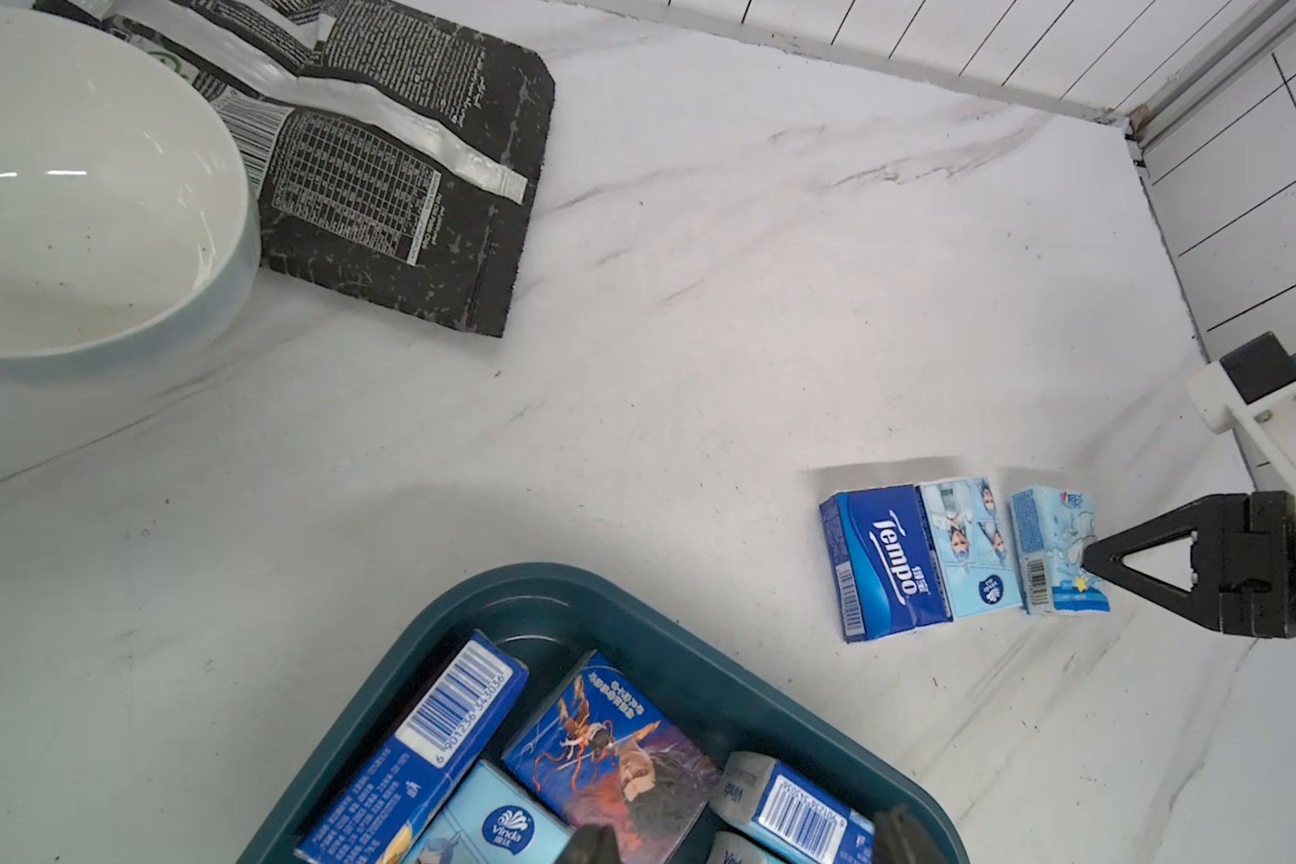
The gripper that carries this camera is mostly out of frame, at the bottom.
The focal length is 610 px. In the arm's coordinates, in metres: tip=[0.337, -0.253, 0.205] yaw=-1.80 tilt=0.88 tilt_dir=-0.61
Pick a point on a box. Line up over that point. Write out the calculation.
Box: at (487, 591)
Where the gripper would land: (563, 771)
Error right in the picture: about -0.035 m
Error up in the picture: about 0.056 m
Picture right, in the arm's axes = (cos(yaw), sin(yaw)) = (cos(-1.80), sin(-1.80)) = (-0.227, -0.974)
Picture up, in the arm's axes = (-sin(yaw), cos(yaw)) = (0.974, -0.227)
Move = error right * picture right + error up * picture up = -0.035 * (-0.227, -0.974) + 0.056 * (0.974, -0.227) = (0.062, 0.021) m
Goal = tip + move = (0.337, -0.253) + (0.062, 0.021) = (0.399, -0.232) m
Distance to move = sqrt(0.062^2 + 0.021^2) = 0.065 m
Lined up before the move (within 0.02 m)? 0.065 >= 0.02, so no
